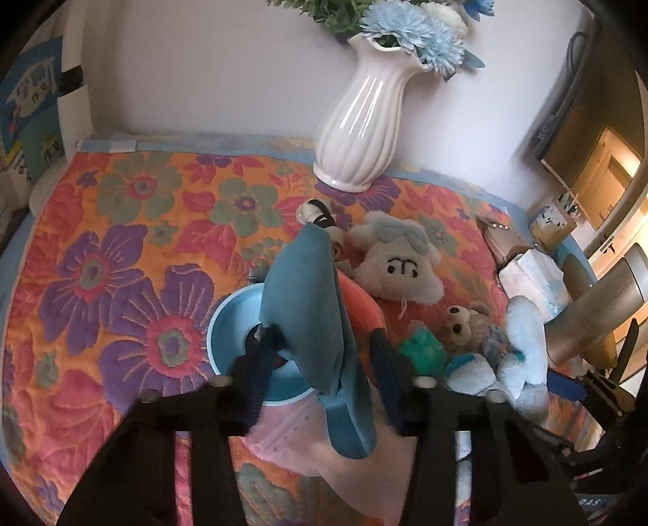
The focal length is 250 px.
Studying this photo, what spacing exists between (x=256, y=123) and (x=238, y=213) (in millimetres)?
181

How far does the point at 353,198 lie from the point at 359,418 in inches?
8.97

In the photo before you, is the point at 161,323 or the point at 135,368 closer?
the point at 135,368

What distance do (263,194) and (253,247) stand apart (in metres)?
0.068

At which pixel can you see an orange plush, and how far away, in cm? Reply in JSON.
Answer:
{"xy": [359, 300], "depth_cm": 13.5}

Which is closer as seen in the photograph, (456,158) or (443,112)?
(443,112)

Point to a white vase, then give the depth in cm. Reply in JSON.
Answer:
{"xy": [361, 121], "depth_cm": 20.5}

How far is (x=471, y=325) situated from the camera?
16.2 cm

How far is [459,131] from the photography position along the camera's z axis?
0.347m

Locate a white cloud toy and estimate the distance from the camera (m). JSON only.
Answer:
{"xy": [395, 263], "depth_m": 0.183}

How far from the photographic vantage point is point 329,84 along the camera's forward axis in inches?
10.47

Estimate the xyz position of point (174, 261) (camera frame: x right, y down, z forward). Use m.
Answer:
(-0.108, -0.007, 0.161)

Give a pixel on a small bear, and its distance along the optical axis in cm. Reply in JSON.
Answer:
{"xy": [466, 324], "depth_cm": 16.3}

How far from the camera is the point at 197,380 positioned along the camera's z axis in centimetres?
12.2

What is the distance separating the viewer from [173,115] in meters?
0.248

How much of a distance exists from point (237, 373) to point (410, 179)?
351 mm

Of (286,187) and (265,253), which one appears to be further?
(286,187)

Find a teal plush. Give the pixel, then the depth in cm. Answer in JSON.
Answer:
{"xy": [308, 308], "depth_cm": 9.7}

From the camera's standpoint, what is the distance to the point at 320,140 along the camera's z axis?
23.4cm

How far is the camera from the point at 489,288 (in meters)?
0.251

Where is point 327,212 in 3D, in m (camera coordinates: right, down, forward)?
(0.006, -0.047, 0.199)

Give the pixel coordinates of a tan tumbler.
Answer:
(600,312)

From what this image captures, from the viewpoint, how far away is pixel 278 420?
0.397 feet
